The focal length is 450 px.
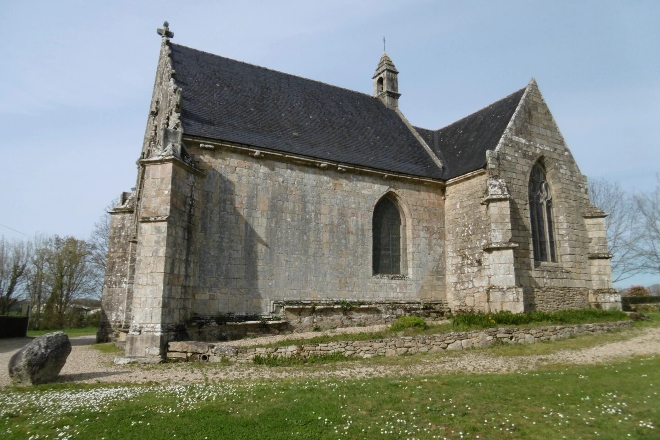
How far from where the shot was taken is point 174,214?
38.3ft

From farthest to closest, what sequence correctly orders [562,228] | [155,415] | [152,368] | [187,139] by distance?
[562,228] > [187,139] > [152,368] > [155,415]

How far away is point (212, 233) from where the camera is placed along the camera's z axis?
42.5 feet

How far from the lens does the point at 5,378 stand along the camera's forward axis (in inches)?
361

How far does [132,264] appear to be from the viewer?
52.4 feet

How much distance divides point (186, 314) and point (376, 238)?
279 inches

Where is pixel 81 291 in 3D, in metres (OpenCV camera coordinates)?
(-18.45, 5.30, 33.69)

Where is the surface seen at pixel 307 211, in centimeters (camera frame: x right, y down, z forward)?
(-73, -26, 1465)

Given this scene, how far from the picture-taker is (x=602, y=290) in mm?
16109

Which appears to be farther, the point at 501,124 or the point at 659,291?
the point at 659,291

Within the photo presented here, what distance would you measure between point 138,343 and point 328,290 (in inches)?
234

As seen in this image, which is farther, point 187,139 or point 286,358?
point 187,139

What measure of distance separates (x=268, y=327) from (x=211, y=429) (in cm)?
736

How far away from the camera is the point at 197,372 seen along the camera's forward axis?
9.54 metres

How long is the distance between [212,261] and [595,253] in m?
13.6

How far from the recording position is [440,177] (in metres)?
17.4

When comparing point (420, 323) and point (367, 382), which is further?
point (420, 323)

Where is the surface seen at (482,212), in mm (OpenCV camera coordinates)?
(5224, -243, 15492)

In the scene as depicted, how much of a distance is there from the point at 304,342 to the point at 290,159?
5864 mm

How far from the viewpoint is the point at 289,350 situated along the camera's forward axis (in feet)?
34.6

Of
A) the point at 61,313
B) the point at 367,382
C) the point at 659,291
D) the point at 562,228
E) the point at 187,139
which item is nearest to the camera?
the point at 367,382

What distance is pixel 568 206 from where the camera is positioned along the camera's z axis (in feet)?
55.1

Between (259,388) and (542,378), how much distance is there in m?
5.13
